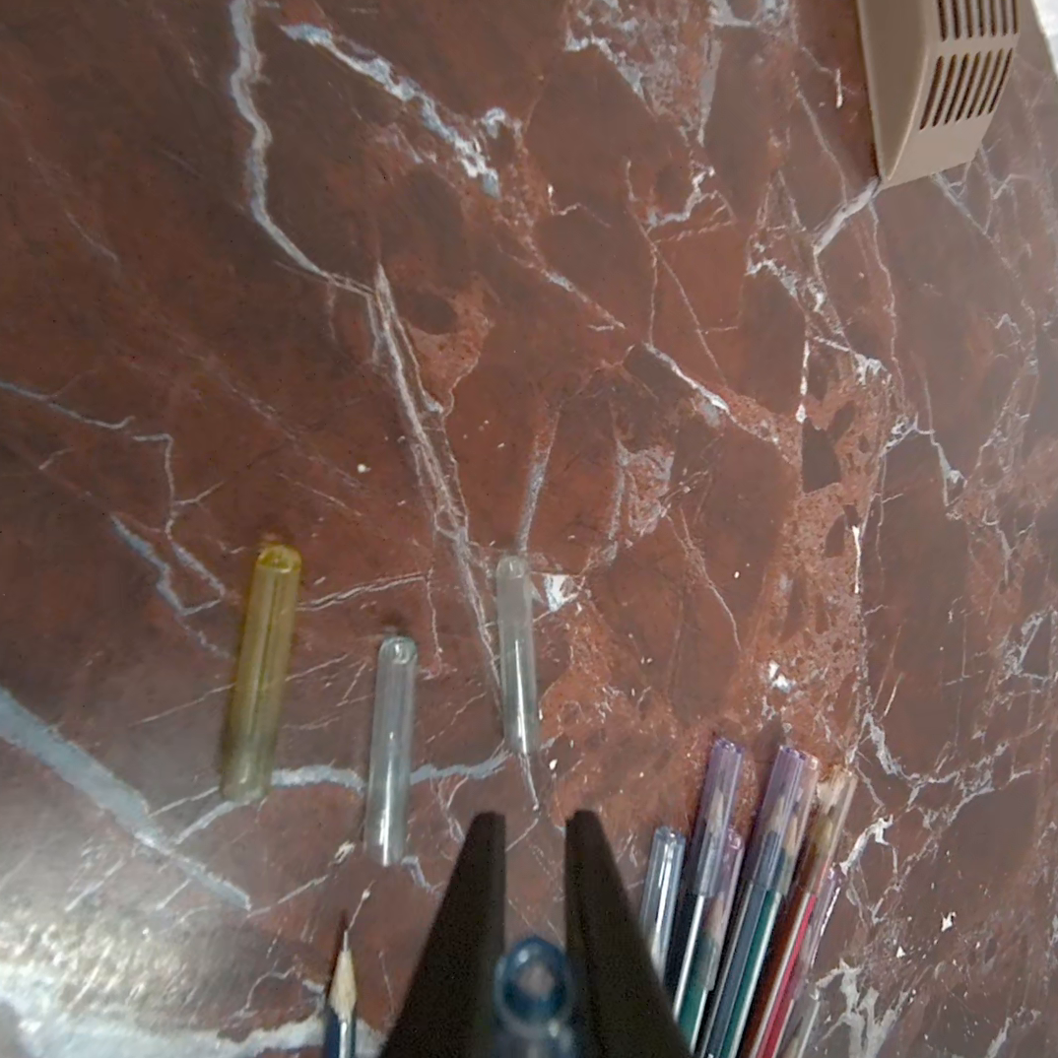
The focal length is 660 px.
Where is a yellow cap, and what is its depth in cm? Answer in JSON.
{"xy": [262, 671], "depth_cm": 13.4}
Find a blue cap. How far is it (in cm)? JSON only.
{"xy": [533, 993], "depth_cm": 7.2}
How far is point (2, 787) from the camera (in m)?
0.117
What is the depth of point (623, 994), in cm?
6.3
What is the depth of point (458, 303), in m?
0.161
